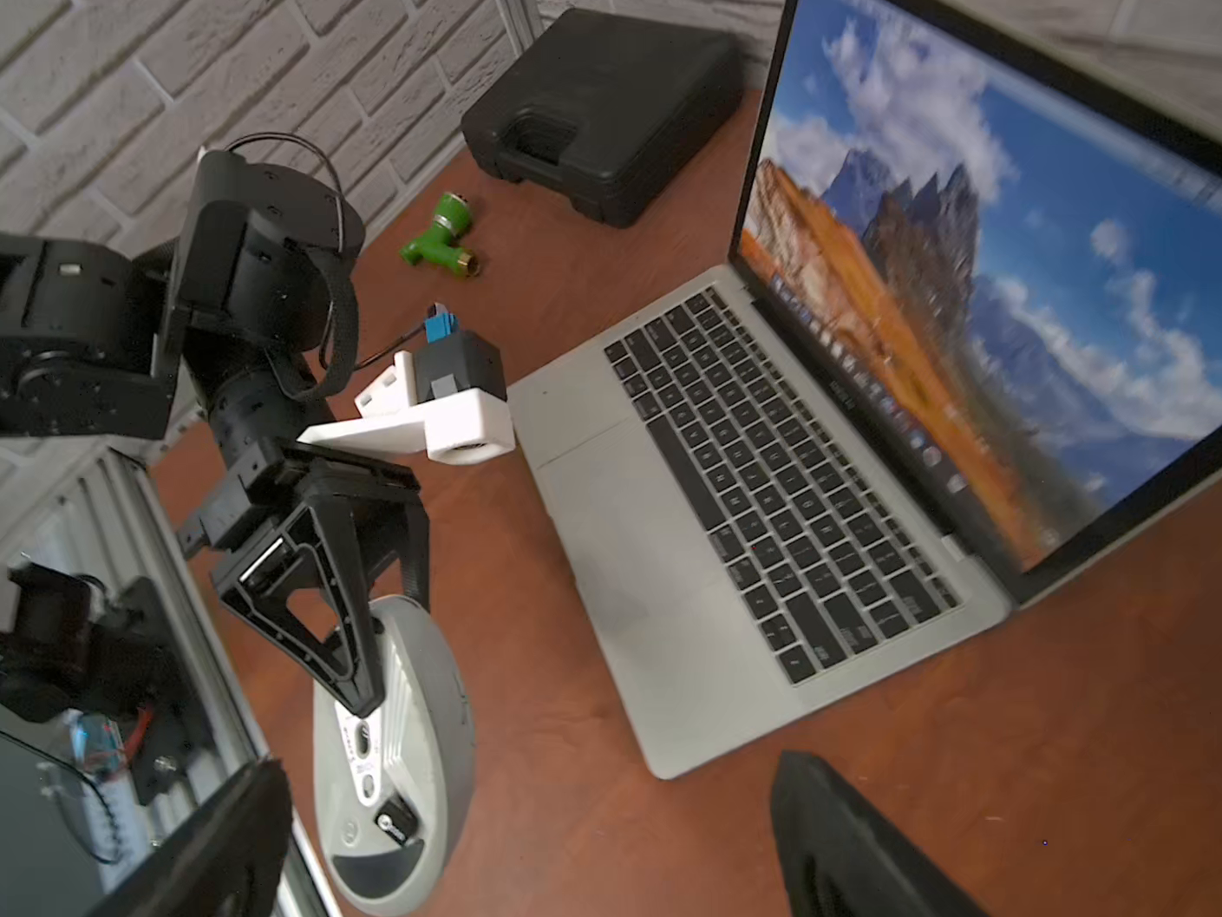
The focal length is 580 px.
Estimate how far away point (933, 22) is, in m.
0.250
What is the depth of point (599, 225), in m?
0.552
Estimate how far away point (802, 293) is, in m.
0.393
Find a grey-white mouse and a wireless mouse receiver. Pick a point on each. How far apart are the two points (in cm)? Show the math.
Grey-white mouse: at (428, 717), depth: about 21.6 cm
Wireless mouse receiver: at (395, 823), depth: about 20.7 cm
Offset in the image plane: about 3.3 cm
Depth offset = 21.6 - 20.7 = 0.9 cm
Total distance = sqrt(offset in the image plane^2 + depth offset^2) = sqrt(3.3^2 + 0.9^2) = 3.4 cm
